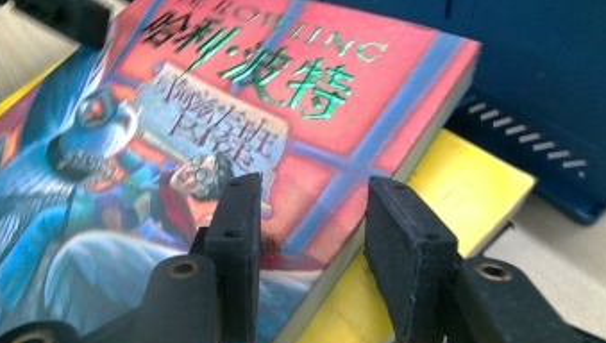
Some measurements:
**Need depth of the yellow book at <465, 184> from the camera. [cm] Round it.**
12 centimeters or so.

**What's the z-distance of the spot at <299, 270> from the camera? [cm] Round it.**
Estimated at 9 centimeters.

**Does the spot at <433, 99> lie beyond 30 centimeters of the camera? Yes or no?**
No.

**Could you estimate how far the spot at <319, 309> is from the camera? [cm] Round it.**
I'd estimate 11 centimeters.

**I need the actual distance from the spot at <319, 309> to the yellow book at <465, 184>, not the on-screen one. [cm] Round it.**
Just about 6 centimeters.

